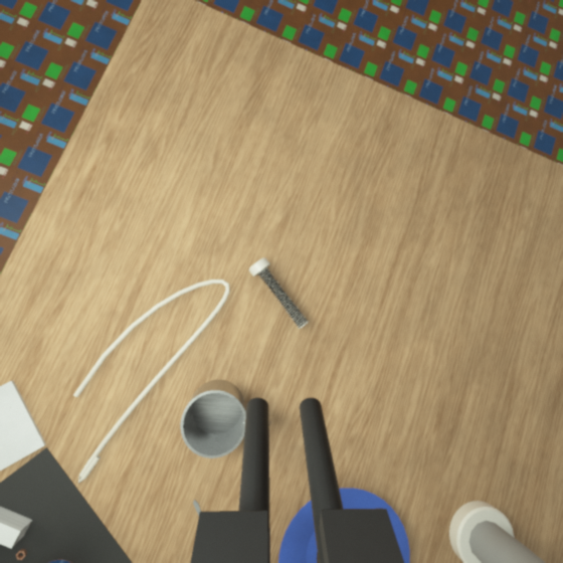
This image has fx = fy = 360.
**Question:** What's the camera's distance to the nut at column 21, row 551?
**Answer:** Close to 0.461 m.

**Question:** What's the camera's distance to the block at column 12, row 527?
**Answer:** Close to 0.446 m.

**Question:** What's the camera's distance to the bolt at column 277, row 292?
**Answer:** Close to 0.526 m.

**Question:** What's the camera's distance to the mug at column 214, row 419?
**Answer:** Close to 0.512 m.

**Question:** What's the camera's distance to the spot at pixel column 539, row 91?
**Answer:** Close to 1.429 m.

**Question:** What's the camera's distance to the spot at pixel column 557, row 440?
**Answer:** Close to 0.578 m.

